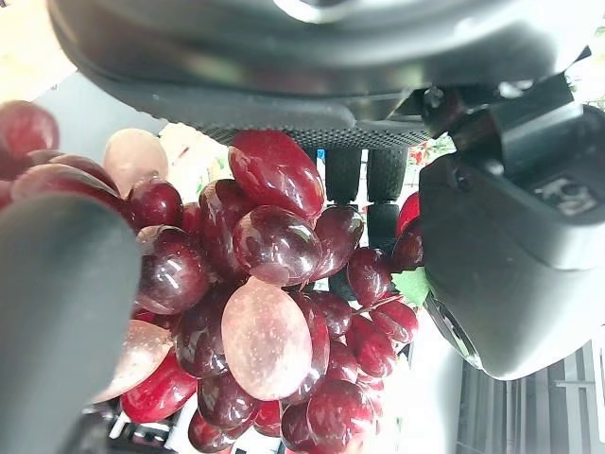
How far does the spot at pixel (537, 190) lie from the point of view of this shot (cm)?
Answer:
about 5.5 centimetres
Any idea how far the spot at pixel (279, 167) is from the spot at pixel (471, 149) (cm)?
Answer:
about 4.8 centimetres
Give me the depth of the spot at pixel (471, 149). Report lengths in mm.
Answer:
about 63 millimetres
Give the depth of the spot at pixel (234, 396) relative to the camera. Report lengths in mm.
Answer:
about 81 millimetres
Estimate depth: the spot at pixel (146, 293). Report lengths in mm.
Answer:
about 70 millimetres
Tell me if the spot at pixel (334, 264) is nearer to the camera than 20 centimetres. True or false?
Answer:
true
